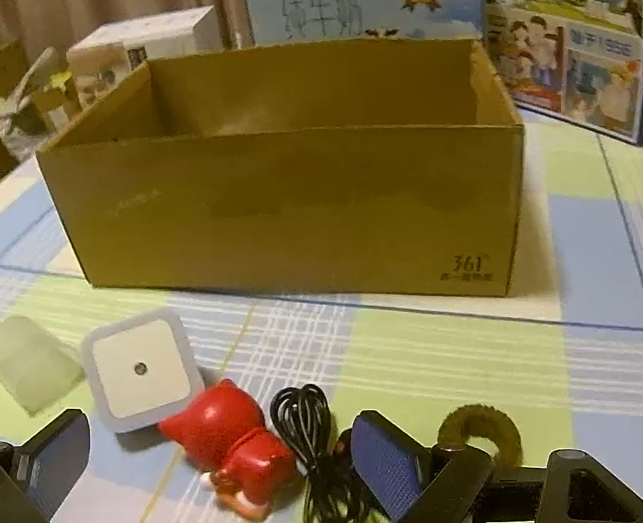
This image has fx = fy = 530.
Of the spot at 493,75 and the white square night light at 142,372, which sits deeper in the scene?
The spot at 493,75
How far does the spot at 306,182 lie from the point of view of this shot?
13.4 inches
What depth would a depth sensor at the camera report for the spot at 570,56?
21.9 inches
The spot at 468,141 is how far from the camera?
12.1 inches
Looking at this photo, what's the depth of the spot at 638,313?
13.8 inches
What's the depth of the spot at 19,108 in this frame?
43.9 inches
